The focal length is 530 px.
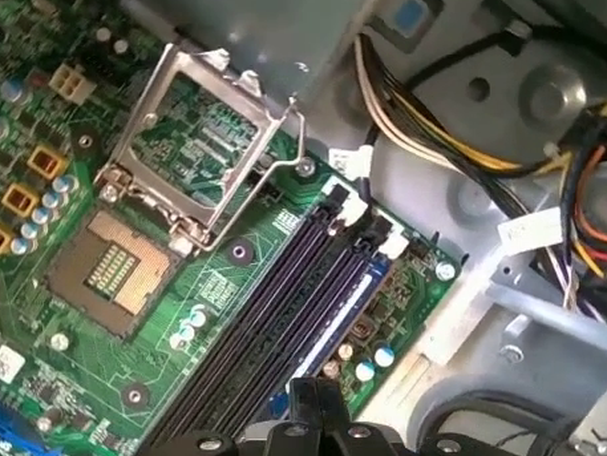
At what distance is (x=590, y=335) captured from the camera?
0.153 m

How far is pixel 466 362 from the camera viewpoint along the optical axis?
23.9 cm

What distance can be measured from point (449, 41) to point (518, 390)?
0.157m

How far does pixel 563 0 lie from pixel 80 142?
0.200m

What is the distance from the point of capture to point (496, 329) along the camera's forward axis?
0.782 ft

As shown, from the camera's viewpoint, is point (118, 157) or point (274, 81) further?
point (118, 157)

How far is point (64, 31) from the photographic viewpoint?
20.1cm

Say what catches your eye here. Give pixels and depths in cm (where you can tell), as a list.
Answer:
- CPU socket [112, 267]: 20.8 cm
- grey metal case wall [490, 313]

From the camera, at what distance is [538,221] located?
0.194m

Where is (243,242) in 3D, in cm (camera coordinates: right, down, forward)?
(-2.4, 0.6, 21.2)

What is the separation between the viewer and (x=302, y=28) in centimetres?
11.7

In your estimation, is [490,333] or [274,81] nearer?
[274,81]

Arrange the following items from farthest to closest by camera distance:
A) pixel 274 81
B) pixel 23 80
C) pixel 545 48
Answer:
pixel 545 48
pixel 23 80
pixel 274 81

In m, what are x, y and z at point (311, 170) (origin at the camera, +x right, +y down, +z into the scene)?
(0.003, -0.023, 0.211)

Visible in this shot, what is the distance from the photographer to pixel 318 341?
21.0 cm

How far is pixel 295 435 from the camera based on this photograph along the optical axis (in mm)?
116

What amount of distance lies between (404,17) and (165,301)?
152 millimetres

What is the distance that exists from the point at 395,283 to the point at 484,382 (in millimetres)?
68
